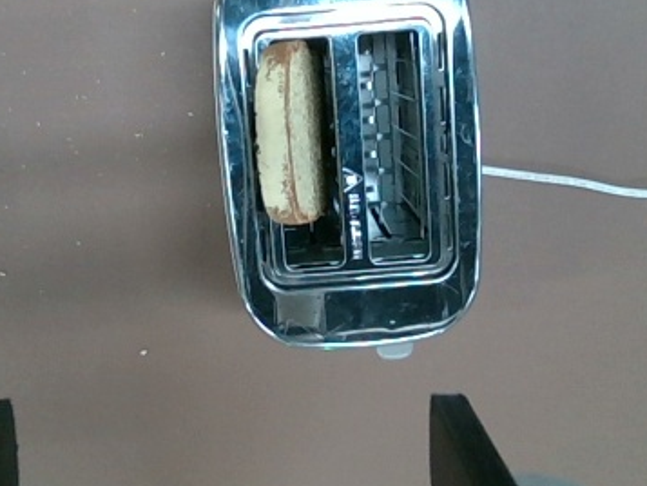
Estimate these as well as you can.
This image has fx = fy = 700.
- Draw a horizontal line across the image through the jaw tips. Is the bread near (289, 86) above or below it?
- Above.
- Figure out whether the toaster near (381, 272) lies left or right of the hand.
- Right.
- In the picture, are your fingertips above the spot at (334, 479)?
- Yes.
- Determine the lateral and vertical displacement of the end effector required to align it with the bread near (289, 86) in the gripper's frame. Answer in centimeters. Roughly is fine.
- 2cm right; 7cm up.
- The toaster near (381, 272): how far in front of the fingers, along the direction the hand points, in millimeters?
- 259mm.
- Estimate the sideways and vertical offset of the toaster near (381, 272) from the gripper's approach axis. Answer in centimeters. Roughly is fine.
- 8cm right; 4cm down.
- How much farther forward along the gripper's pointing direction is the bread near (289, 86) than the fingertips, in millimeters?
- 238mm.
